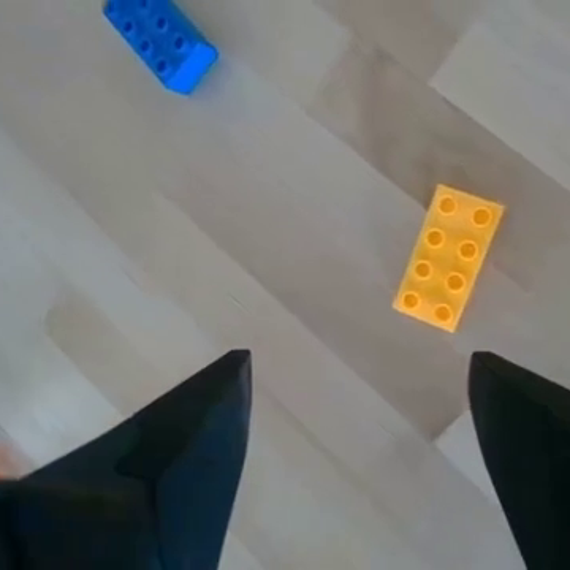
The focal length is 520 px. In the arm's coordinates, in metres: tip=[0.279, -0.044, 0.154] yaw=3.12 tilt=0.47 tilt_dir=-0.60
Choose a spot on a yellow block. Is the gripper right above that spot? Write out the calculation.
Yellow block: pixel (447, 258)
Where the gripper would land: (463, 288)
Error right in the image ≈ -0.008 m
Error up in the image ≈ 0.014 m
Image right, in the arm's axes = (cos(yaw), sin(yaw)) = (cos(3.12), sin(3.12)) = (-1.000, 0.022)
Image up, in the arm's axes = (-sin(yaw), cos(yaw)) = (-0.022, -1.000)
Move = error right × image right + error up × image up = -0.008 × (-1.000, 0.022) + 0.014 × (-0.022, -1.000) = (0.008, -0.014) m
Target = tip + move = (0.279, -0.044) + (0.008, -0.014) = (0.287, -0.058) m
Length of the move = √(0.008² + (-0.014)²) = 0.016 m
Lined up (within 0.02 m)? 0.016 < 0.02, so yes
